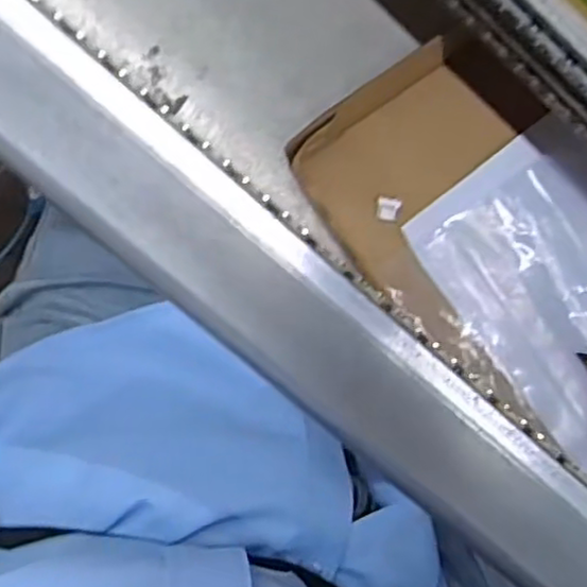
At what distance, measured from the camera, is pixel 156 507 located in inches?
13.70

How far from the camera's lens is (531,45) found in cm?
28.5

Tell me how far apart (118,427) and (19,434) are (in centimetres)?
5.6

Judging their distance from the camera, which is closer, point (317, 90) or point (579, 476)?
point (579, 476)

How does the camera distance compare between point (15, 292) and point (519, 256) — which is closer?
point (519, 256)

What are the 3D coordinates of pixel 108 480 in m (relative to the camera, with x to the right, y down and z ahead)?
(-0.090, 0.093, 0.369)

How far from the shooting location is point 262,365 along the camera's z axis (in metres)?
0.271

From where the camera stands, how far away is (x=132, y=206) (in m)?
0.269

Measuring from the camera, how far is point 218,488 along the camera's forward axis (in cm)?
35.3

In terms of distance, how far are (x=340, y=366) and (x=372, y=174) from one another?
0.138m

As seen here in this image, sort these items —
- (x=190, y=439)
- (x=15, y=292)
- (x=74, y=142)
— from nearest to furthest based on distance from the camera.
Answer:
(x=74, y=142), (x=190, y=439), (x=15, y=292)

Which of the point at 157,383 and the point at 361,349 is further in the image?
the point at 157,383

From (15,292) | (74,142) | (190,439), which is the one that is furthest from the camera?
(15,292)

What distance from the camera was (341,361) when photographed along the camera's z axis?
26.8 centimetres

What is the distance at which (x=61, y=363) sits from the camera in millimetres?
423

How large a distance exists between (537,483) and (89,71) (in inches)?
8.79

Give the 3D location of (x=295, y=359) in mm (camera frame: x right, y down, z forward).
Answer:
(2, 25, 269)

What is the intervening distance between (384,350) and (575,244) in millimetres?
161

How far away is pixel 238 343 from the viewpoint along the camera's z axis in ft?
0.891

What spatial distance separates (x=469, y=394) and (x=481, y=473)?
3.2 cm

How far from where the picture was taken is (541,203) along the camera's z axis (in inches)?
14.53

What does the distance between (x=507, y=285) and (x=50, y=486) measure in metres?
0.257

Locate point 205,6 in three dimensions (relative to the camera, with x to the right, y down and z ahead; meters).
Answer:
(-0.042, -0.142, 0.383)
